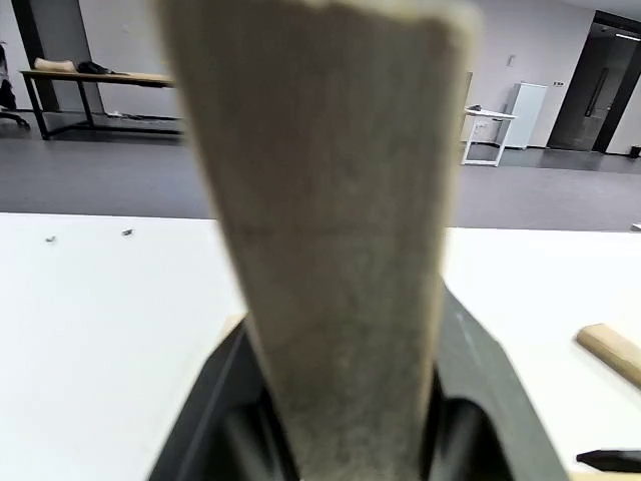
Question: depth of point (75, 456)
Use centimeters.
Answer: approximately 19.6 cm

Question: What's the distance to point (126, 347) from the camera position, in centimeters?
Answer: approximately 26.9 cm

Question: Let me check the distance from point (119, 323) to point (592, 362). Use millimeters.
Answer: approximately 481 mm

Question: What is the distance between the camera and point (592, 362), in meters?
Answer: approximately 0.318 m

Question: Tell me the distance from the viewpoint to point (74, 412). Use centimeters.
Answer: approximately 21.8 cm

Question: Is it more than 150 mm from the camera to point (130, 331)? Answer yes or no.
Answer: yes

